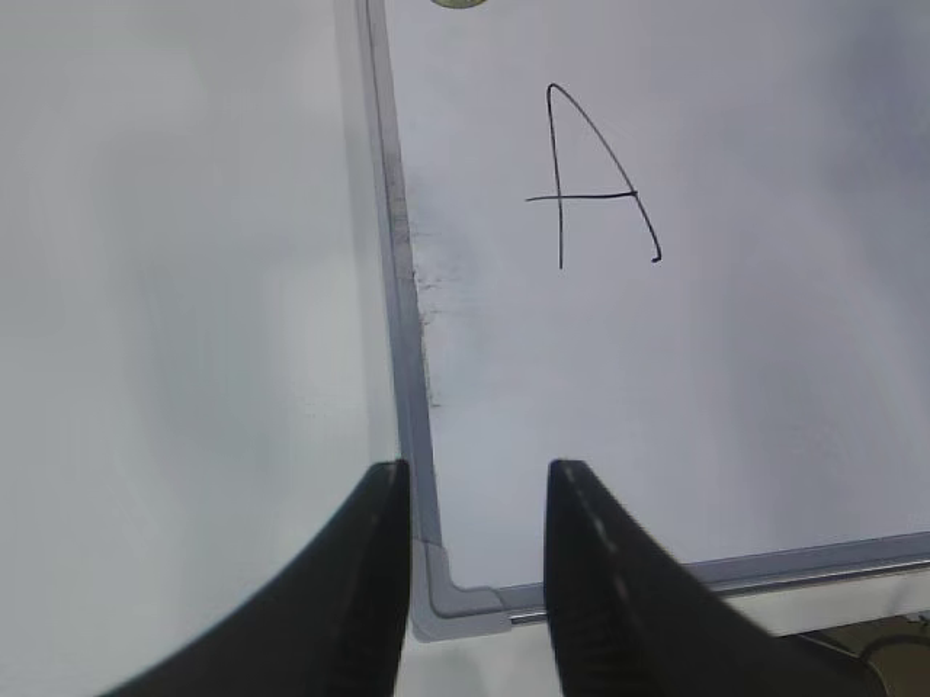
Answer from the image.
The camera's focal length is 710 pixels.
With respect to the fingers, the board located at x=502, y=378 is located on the right.
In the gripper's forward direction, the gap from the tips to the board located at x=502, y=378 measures 25 cm.
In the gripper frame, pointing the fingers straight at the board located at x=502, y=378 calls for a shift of 2 cm to the right and 9 cm down.
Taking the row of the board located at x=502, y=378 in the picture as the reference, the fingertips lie below it.
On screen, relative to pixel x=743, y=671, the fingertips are higher.
